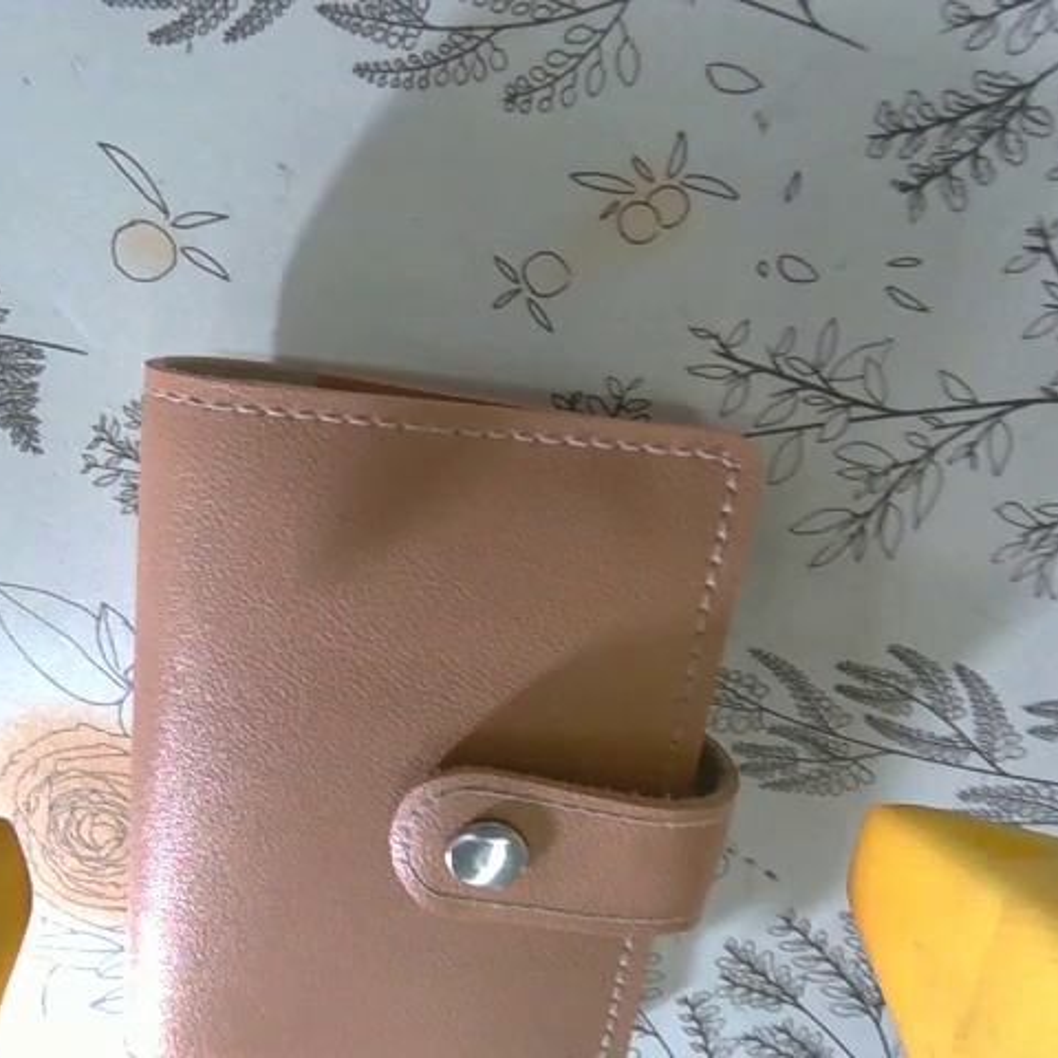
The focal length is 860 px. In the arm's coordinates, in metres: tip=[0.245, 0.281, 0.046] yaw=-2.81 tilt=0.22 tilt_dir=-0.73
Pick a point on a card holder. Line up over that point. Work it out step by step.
Card holder: at (424, 664)
Going straight down, the gripper lands at: (448, 808)
Gap right in the image ≈ -0.003 m
Gap up in the image ≈ 0.017 m
Image right, in the arm's axes = (cos(yaw), sin(yaw)) = (cos(-2.81), sin(-2.81)) = (-0.946, -0.326)
Image up, in the arm's axes = (-sin(yaw), cos(yaw)) = (0.326, -0.946)
Move = gap right · image right + gap up · image up = -0.003 · (-0.946, -0.326) + 0.017 · (0.326, -0.946) = (0.008, -0.015) m
Target = tip + move = (0.245, 0.281) + (0.008, -0.015) = (0.253, 0.266) m
Length of the move = √(0.008² + (-0.015)²) = 0.017 m
Lined up to begin with (within 0.02 m)? 0.017 < 0.02, so yes
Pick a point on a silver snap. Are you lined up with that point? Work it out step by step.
Silver snap: at (483, 856)
Going straight down, the gripper lands at: (448, 808)
Gap right in the image ≈ 0.004 m
Gap up in the image ≈ -0.006 m
Image right, in the arm's axes = (cos(yaw), sin(yaw)) = (cos(-2.81), sin(-2.81)) = (-0.946, -0.326)
Image up, in the arm's axes = (-sin(yaw), cos(yaw)) = (0.326, -0.946)
Move = gap right · image right + gap up · image up = 0.004 · (-0.946, -0.326) + (-0.006) · (0.326, -0.946) = (-0.006, 0.004) m
Target = tip + move = (0.245, 0.281) + (-0.006, 0.004) = (0.239, 0.285) m
Length of the move = √((-0.006)² + 0.004²) = 0.007 m
Lined up (within 0.02 m)? 0.007 < 0.02, so yes
